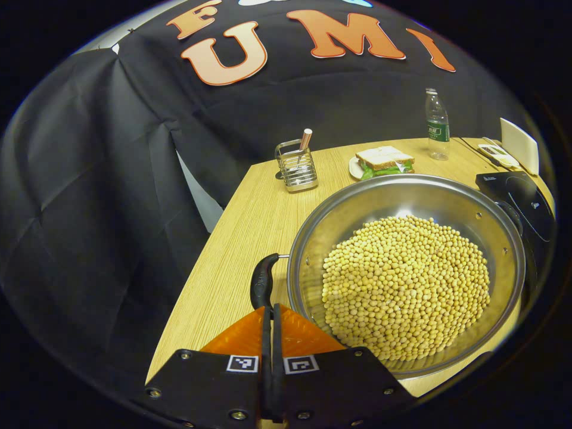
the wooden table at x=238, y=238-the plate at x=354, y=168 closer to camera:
wooden table
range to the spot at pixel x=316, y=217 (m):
0.21
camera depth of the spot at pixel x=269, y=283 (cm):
15
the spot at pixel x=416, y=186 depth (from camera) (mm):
223
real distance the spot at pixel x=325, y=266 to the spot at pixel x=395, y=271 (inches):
3
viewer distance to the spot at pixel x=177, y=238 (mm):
592
